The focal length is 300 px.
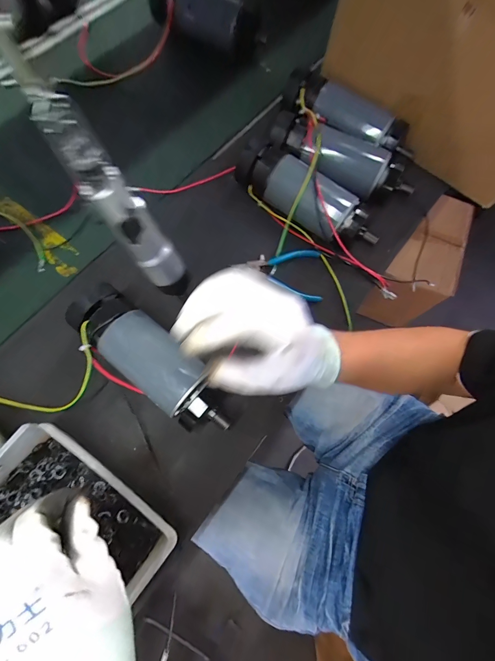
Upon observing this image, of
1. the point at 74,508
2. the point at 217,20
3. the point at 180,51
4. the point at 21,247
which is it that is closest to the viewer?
the point at 74,508

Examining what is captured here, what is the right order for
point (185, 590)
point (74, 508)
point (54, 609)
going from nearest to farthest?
point (54, 609), point (74, 508), point (185, 590)

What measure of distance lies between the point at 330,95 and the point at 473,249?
123.6cm

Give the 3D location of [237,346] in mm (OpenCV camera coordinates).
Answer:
(-7, 12, 213)

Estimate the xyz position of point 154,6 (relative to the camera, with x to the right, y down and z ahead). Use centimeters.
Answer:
(-18.3, -64.1, 59.7)

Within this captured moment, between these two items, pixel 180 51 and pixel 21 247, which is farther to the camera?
pixel 180 51

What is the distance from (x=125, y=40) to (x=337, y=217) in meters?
0.64

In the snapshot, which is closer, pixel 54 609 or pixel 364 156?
pixel 54 609

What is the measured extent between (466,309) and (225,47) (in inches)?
61.13

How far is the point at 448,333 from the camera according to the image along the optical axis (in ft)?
1.25

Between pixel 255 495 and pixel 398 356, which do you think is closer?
pixel 398 356

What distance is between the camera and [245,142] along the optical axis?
1.488 feet

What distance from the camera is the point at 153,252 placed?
296 mm

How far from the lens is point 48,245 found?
1.502 feet

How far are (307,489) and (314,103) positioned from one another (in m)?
0.68

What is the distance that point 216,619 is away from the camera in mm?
889

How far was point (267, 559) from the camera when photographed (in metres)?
0.45

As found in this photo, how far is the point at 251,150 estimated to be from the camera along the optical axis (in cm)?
45.7

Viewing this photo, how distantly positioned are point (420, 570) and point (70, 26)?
41.66 inches

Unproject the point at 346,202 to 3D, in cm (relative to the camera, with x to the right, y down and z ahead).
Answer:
(14.2, -18.4, 43.5)

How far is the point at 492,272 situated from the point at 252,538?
1639 mm

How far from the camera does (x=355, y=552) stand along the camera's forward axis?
42.0 cm

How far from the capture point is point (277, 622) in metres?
0.48
